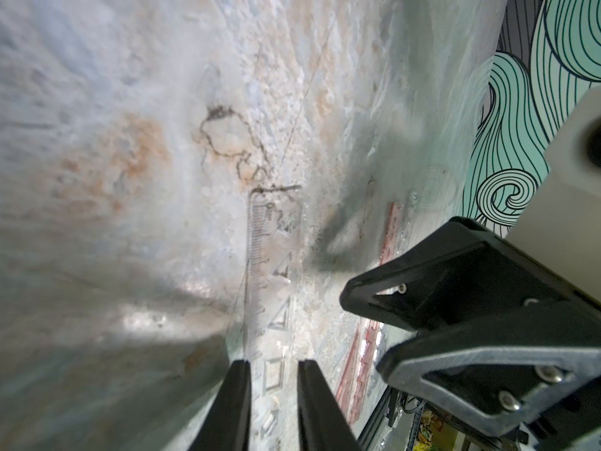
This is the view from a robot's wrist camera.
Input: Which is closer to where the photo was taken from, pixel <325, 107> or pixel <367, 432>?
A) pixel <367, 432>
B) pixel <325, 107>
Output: B
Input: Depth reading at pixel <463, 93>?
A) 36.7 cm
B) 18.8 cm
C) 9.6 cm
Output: A
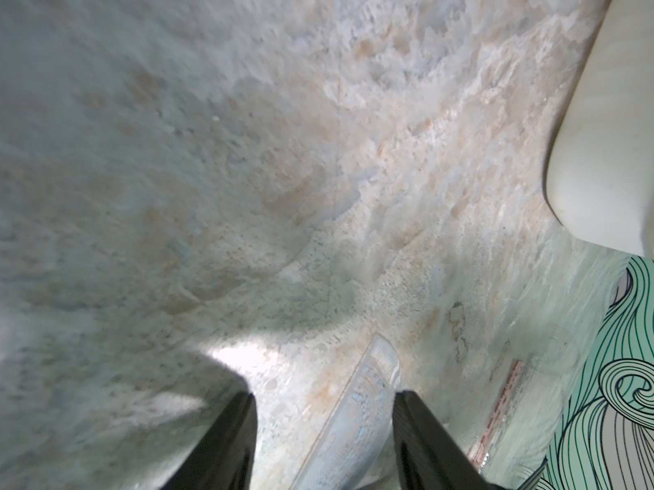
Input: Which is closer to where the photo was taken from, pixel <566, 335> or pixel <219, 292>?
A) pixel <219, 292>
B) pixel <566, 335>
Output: A
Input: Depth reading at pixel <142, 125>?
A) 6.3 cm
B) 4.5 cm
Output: A
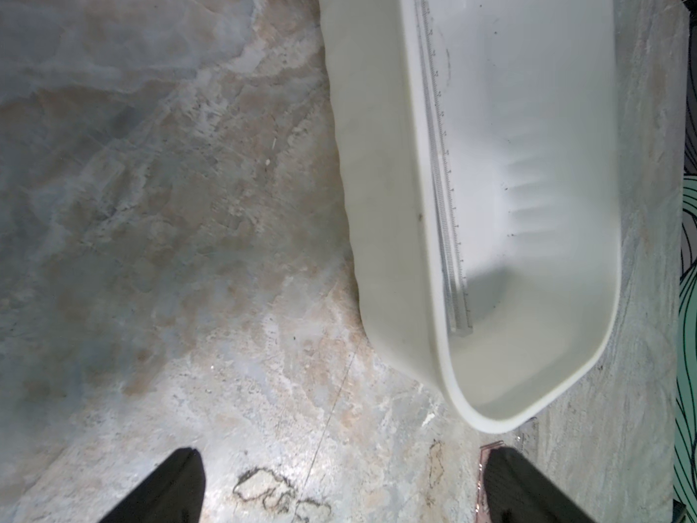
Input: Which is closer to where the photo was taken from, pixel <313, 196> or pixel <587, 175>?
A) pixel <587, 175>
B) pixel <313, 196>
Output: B
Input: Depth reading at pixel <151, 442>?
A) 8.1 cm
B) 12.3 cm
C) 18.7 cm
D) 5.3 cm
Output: B
